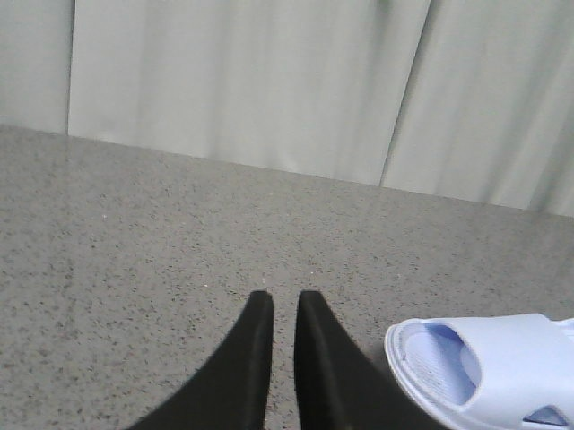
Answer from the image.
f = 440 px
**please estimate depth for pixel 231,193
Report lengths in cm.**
Close to 52.7 centimeters.

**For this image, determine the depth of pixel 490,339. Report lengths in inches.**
Pixel 490,339 sits about 11.3 inches away.

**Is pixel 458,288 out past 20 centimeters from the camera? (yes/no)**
Yes.

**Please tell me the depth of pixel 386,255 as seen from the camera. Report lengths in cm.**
47.2 centimeters or so.

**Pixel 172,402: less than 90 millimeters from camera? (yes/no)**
Yes.

